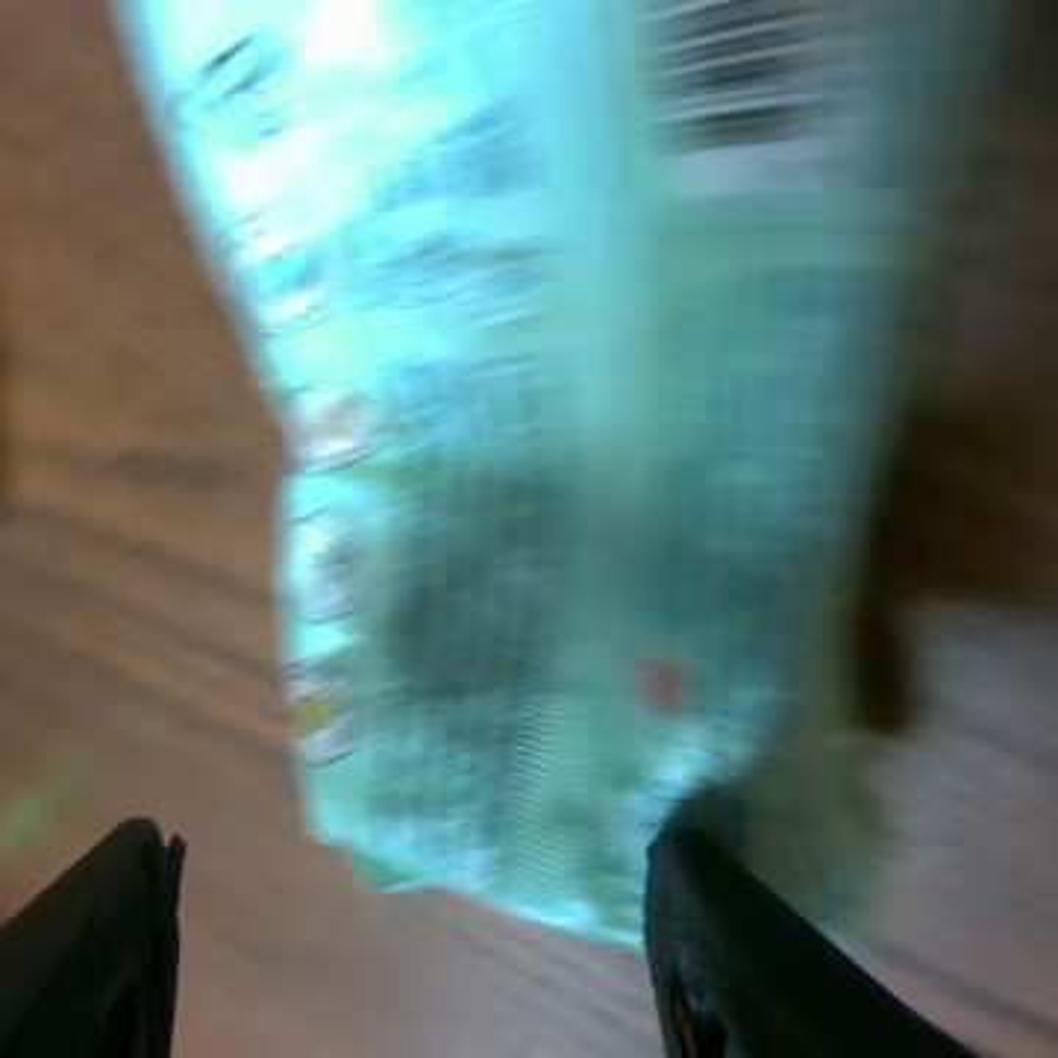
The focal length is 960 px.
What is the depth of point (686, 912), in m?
0.082
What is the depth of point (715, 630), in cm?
9.3
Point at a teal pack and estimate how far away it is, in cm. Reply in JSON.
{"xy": [553, 207], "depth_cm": 8.4}
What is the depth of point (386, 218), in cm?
9.2
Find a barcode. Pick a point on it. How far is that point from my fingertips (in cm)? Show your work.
Where the fingertips would meet: at (436, 874), depth: about 9.5 cm
Barcode: at (736, 48), depth: about 7.3 cm
Forward = object depth - fingertip depth = 7.3 - 9.5 = -2.2 cm
Right of the fingertips: about 2.3 cm
Down from the fingertips: about -7.1 cm
Total distance = sqrt(forward^2 + right^2 + down^2) = sqrt((-2.2)^2 + 2.3^2 + (-7.1)^2) = 7.8 cm
